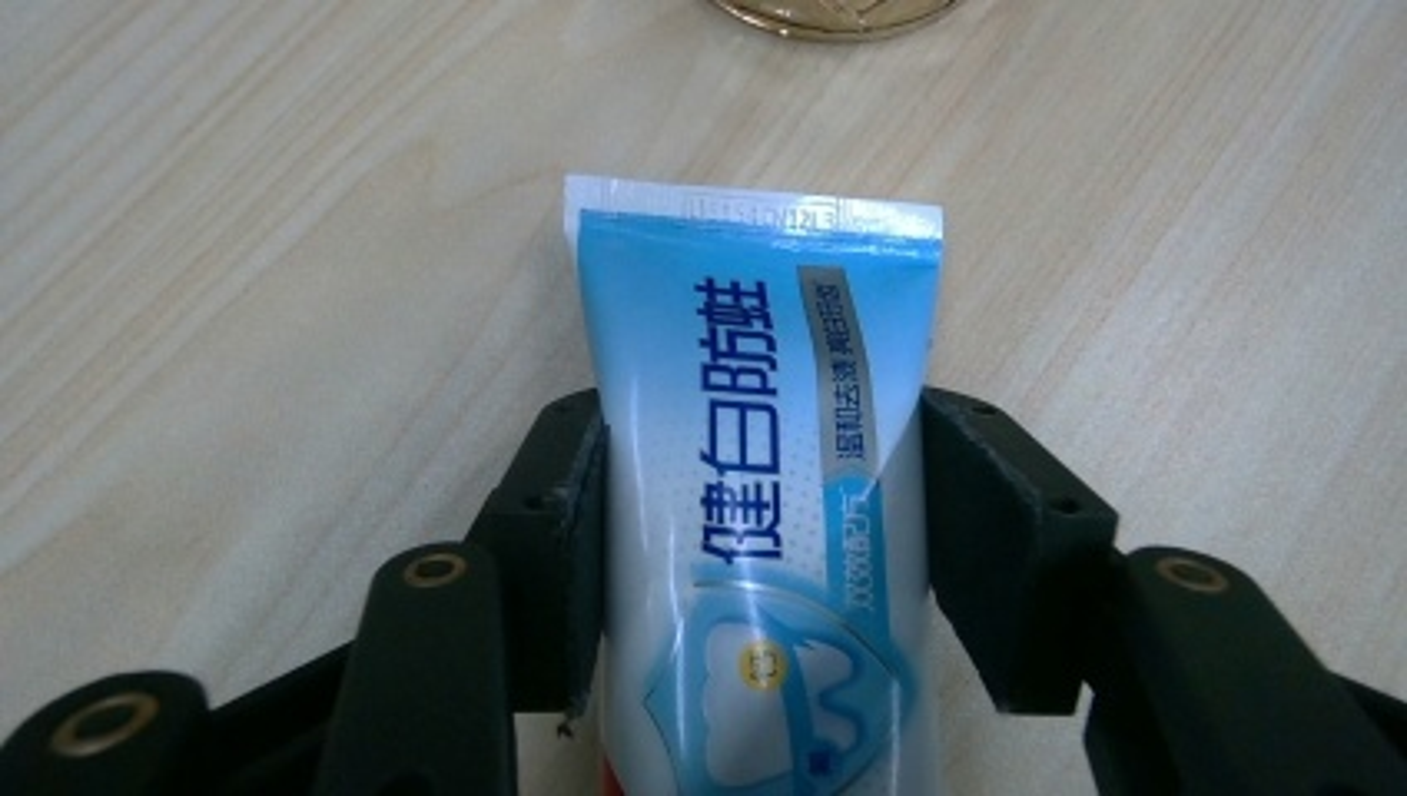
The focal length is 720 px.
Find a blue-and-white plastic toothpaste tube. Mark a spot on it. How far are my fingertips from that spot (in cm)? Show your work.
Where the fingertips would meet: pixel (765, 446), depth ≈ 11.4 cm
Blue-and-white plastic toothpaste tube: pixel (758, 293), depth ≈ 10.2 cm
Forward = object depth − fingertip depth = 10.2 − 11.4 = -1.2 cm
Right of the fingertips ≈ -0.2 cm
Down from the fingertips ≈ -2.2 cm
Straight-line distance = √(forward² + right² + down²) = √((-1.2)² + (-0.2)² + (-2.2)²) = 2.5 cm
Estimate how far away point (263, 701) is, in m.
0.060
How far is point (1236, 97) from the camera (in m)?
0.127
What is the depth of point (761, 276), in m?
0.104
